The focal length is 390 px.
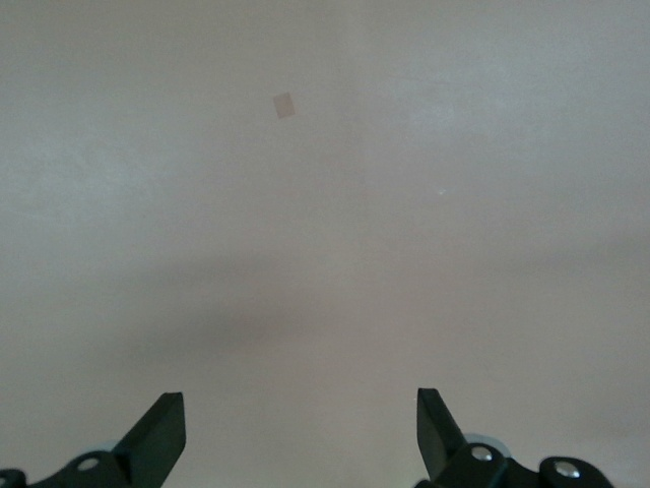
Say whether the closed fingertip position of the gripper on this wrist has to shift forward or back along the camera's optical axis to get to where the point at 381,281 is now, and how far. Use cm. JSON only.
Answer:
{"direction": "forward", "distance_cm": 40.5}

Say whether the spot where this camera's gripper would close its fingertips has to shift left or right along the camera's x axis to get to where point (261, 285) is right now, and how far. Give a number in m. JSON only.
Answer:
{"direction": "left", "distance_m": 0.086}

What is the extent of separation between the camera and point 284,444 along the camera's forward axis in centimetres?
63.1

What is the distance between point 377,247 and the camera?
55.9 cm

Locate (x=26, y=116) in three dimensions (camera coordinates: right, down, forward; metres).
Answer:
(-0.404, -0.177, 0.523)

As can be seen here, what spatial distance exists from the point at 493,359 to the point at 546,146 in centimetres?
31.6

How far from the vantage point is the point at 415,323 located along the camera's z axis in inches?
22.97

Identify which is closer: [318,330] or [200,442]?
[318,330]

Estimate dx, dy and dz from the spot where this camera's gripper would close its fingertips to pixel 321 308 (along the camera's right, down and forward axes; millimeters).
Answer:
(0, 26, 415)

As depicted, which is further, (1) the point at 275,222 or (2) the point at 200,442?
(2) the point at 200,442

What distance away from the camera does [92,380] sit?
0.607 meters

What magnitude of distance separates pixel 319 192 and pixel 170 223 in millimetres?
215

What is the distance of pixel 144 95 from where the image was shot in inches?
20.32

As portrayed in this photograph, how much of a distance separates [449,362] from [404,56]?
0.439 m

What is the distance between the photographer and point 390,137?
0.526 m

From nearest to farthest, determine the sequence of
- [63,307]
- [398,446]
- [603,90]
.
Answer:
[603,90] < [63,307] < [398,446]

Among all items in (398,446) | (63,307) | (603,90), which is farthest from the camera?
(398,446)

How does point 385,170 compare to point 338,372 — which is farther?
point 338,372

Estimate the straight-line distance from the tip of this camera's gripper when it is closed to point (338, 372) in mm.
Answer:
457

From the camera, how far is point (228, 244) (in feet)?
1.835

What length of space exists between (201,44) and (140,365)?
470 mm

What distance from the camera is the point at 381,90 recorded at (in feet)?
1.683

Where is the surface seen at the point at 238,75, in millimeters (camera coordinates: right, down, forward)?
(-117, -225, 510)

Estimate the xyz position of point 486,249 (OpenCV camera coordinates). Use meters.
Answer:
(0.226, 0.002, 0.558)

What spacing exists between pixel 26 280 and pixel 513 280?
2.331ft

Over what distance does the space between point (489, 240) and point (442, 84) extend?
0.221 metres

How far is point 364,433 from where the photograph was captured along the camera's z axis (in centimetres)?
62.6
